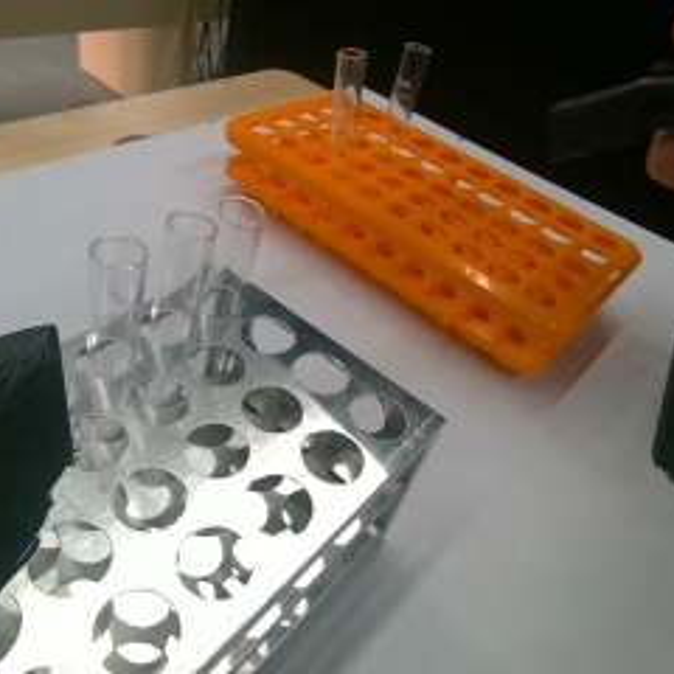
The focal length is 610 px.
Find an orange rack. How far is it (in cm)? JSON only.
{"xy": [484, 254], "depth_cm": 32.1}
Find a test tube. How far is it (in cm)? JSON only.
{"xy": [414, 57], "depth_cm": 34.5}
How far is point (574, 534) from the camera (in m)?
0.260
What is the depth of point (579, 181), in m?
1.067
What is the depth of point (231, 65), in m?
1.440
